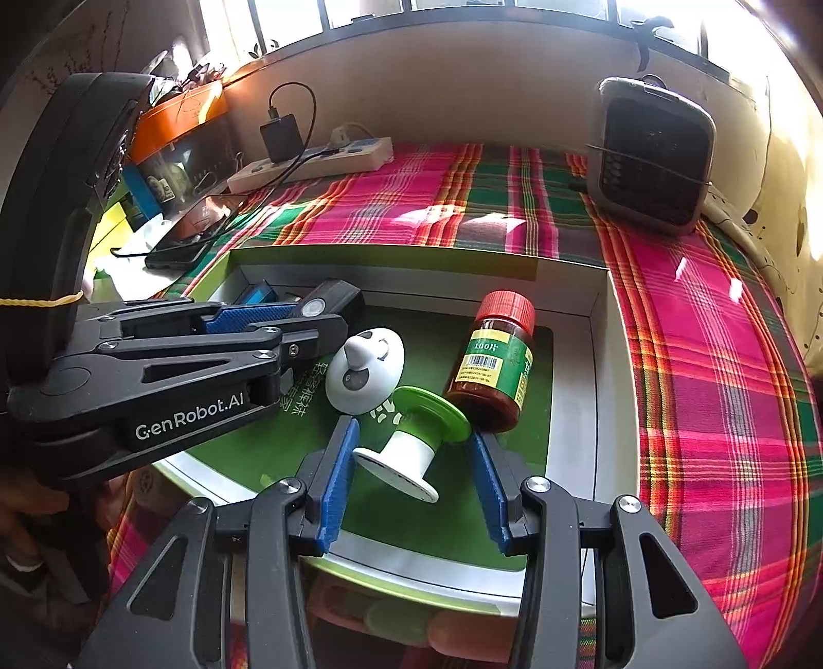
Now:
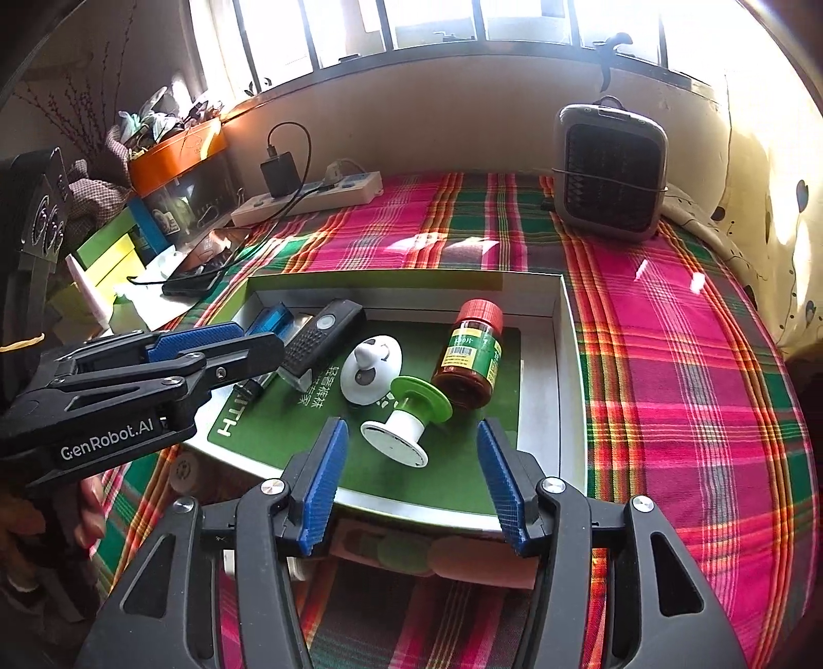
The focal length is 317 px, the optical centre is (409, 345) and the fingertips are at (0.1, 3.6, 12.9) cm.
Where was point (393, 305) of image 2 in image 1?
[397, 290]
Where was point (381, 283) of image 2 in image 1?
[385, 262]
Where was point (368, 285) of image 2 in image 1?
[369, 263]
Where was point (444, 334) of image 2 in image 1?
[459, 331]
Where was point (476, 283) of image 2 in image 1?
[501, 268]
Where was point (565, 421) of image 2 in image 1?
[604, 454]
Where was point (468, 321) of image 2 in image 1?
[493, 320]
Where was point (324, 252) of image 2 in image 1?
[322, 222]
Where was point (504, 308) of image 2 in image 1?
[537, 303]
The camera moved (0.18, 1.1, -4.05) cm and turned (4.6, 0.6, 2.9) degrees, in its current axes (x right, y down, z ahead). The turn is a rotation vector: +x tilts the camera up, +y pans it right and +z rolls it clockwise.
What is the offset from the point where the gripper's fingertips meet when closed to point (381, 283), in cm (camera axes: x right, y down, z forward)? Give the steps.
In image 1: (385, 262)
Lens distortion: small
Without the rotation = (385, 262) rotated by (-4.6, -0.6, -2.9) degrees = (379, 290)
Parallax in y = 290 - 283 = 7 px, too small to triangulate
Depth ≈ 21.3 cm
Right of the camera = (x - centre x) * depth / focal length = (381 - 409) * 21.3 / 317 = -1.9 cm
Down from the camera = (y - centre y) * depth / focal length = (283 - 345) * 21.3 / 317 = -4.2 cm
Offset = (right, down, depth) - fingertips = (-1.9, -4.2, 21.3) - (0.1, 3.6, 12.9) = (-2.0, -7.8, 8.4) cm
Between the fingers? no
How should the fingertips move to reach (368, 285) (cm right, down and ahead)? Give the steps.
In image 1: (369, 263)
Lens distortion: small
Without the rotation = (369, 263) rotated by (-4.6, -0.6, -2.9) degrees = (363, 292)
Parallax in y = 292 - 285 = 7 px, too small to triangulate
Depth ≈ 21.7 cm
Right of the camera = (x - centre x) * depth / focal length = (368 - 409) * 21.7 / 317 = -2.8 cm
Down from the camera = (y - centre y) * depth / focal length = (285 - 345) * 21.7 / 317 = -4.1 cm
Offset = (right, down, depth) - fingertips = (-2.8, -4.1, 21.7) - (0.1, 3.6, 12.9) = (-2.9, -7.7, 8.8) cm
Between the fingers? no
